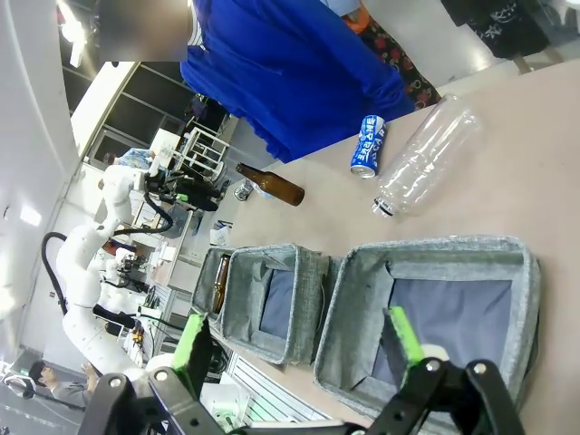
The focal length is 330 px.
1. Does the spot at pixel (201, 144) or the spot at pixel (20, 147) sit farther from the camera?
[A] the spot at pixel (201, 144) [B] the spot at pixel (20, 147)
A
